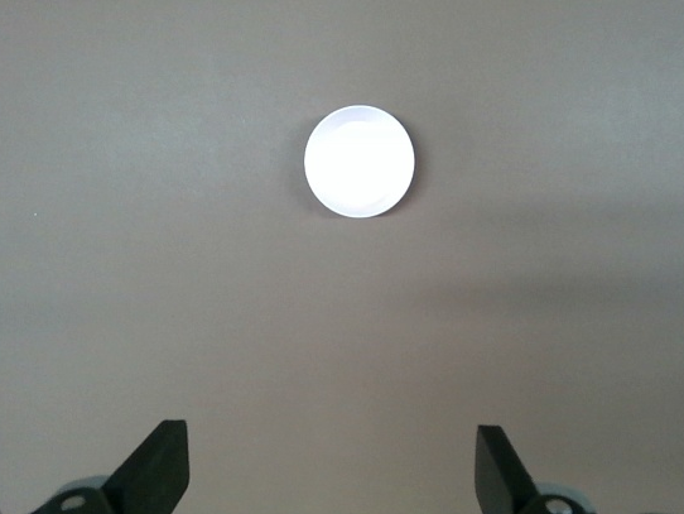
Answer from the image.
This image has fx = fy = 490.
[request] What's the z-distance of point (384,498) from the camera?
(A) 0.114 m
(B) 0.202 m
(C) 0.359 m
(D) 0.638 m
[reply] (D)
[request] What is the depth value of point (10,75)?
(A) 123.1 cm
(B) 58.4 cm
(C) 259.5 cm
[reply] (B)
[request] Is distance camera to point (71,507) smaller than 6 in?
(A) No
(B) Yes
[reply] (B)
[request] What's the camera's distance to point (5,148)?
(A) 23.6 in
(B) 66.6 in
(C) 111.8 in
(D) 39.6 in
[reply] (A)
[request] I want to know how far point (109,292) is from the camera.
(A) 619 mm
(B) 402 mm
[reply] (A)
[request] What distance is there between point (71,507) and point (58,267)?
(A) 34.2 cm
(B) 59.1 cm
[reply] (B)
